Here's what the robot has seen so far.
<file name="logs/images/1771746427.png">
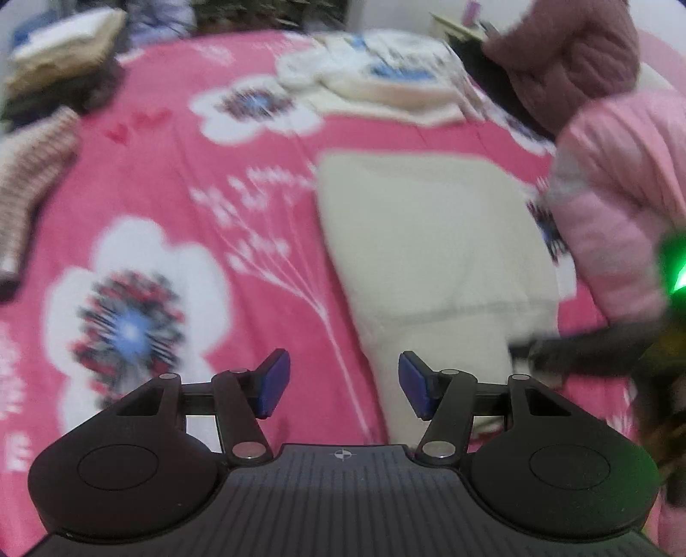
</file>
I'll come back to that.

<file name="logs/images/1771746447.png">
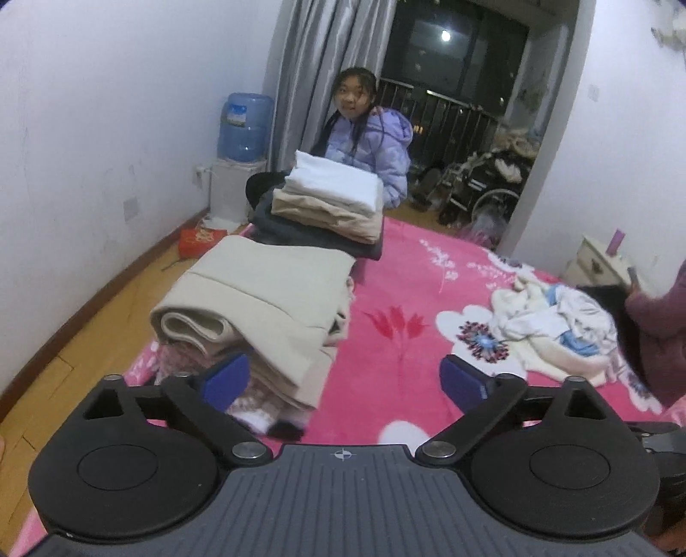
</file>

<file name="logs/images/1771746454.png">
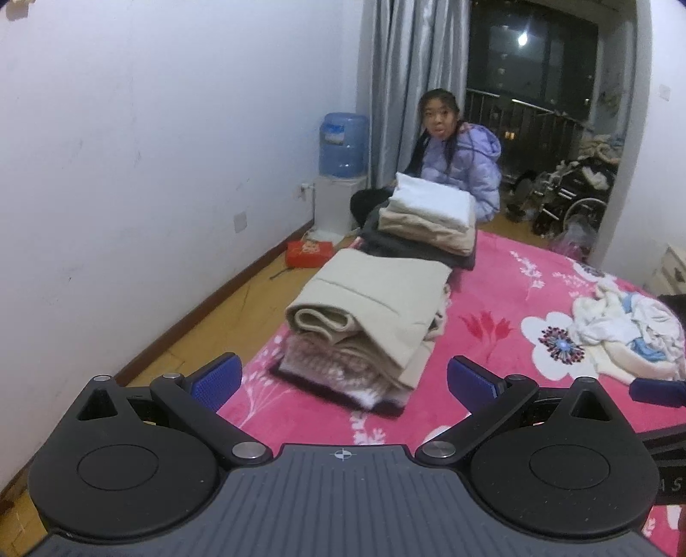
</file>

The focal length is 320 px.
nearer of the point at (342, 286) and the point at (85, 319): The point at (342, 286).
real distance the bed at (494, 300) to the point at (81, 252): 1.125m.
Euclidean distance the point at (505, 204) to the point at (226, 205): 2.279m.
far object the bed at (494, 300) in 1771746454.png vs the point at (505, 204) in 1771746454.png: The point at (505, 204) in 1771746454.png.
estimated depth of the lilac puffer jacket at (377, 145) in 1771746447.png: 1.171m.
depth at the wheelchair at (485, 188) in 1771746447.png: 2.110m.
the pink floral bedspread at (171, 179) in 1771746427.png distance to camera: 0.326m.
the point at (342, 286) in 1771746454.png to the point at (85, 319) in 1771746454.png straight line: 0.850m.
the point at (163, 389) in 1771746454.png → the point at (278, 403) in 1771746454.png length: 0.419m.
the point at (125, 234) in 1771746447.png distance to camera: 1.056m.
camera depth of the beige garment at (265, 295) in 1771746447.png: 0.393m.
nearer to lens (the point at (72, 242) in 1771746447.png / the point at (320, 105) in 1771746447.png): The point at (72, 242) in 1771746447.png.
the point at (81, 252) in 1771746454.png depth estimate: 0.694m.
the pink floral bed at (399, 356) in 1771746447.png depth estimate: 0.539m.
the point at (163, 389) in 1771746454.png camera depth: 0.082m.
